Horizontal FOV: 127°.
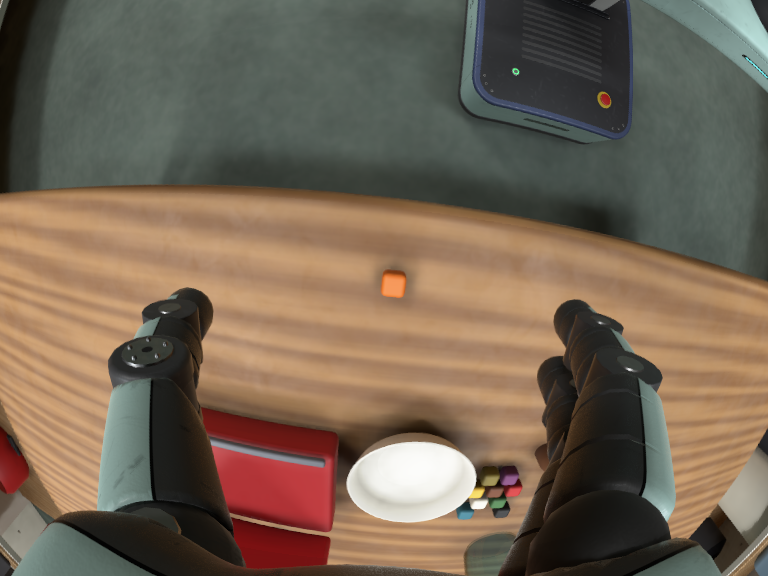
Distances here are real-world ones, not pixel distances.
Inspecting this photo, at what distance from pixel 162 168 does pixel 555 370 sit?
133.0cm

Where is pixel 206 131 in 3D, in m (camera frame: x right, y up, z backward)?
(-0.604, 0.532, -0.991)

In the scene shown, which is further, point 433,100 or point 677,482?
point 433,100

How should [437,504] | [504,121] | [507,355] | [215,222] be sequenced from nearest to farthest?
1. [215,222]
2. [507,355]
3. [437,504]
4. [504,121]

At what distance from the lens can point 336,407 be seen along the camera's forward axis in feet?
1.222

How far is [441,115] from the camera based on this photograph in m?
0.979

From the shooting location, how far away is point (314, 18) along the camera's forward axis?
2.884 ft

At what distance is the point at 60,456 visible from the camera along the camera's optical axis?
45.3cm

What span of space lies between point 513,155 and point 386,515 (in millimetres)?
1042

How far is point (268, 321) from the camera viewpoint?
343 mm

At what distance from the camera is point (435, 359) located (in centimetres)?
35.2

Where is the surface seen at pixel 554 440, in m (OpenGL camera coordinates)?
(0.061, -0.054, -0.105)

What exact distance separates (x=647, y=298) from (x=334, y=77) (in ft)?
3.366

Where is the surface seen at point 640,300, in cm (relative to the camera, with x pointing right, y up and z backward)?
(30.2, -1.5, -33.1)

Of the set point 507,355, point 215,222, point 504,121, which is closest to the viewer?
point 215,222

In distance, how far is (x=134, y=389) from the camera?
0.223 ft

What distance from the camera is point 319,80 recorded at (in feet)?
3.110

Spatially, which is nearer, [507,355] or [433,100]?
[507,355]

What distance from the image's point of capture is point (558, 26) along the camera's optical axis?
25.73 inches

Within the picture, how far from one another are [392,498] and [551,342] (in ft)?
0.920

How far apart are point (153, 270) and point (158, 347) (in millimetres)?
310

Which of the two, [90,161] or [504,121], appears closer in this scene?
[504,121]

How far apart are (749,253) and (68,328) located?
2461 mm
